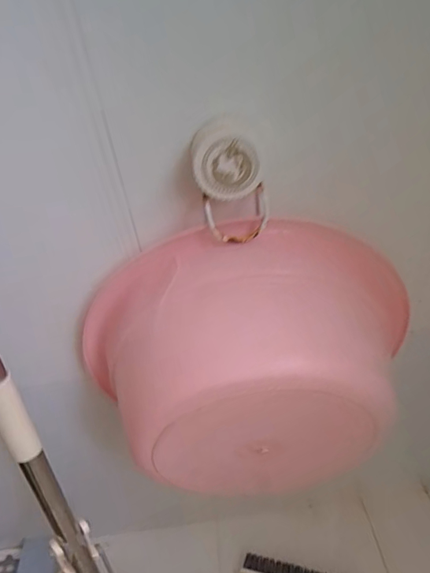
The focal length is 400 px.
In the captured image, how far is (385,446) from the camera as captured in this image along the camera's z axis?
813 mm

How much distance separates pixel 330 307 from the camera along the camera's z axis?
0.352m

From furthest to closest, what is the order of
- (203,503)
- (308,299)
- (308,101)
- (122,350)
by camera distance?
(203,503)
(122,350)
(308,299)
(308,101)

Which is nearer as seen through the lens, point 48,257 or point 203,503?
point 48,257

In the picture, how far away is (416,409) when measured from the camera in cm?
81.5

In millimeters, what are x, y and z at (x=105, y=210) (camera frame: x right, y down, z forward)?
(-131, -90, 476)

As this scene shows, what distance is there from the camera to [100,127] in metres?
0.337

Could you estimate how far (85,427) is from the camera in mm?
720

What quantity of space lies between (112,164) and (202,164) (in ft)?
0.448

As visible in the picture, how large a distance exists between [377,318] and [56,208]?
0.366 m

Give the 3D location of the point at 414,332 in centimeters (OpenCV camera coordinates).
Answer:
(24.8, 5.8, 49.4)

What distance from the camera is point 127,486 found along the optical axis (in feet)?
2.607

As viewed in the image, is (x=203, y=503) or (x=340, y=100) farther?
(x=203, y=503)

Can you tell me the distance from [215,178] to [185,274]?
82mm

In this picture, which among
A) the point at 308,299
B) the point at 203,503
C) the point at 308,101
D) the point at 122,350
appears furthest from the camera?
the point at 203,503

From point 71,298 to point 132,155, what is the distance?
0.912ft

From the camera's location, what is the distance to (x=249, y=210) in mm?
374

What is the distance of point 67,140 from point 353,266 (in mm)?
280

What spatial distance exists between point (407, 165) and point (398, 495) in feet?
2.253

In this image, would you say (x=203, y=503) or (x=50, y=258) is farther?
(x=203, y=503)

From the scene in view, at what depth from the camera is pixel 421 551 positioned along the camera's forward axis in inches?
28.28

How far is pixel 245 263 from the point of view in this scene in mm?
334

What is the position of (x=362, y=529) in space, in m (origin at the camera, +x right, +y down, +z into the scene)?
(0.287, 0.476, 0.771)
